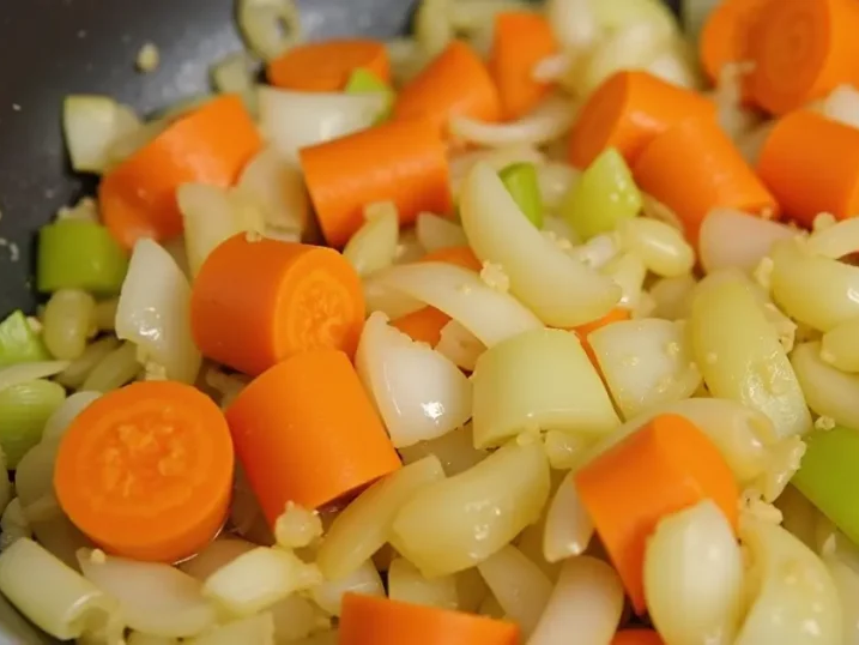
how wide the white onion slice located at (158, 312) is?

1.3 centimeters

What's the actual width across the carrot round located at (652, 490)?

Approximately 2.2 centimeters.

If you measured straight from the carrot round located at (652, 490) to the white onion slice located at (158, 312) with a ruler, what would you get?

About 9.8 centimeters apart.

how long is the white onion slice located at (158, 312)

2.6 centimeters.

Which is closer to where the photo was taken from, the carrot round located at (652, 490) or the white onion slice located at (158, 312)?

The carrot round, it seems.

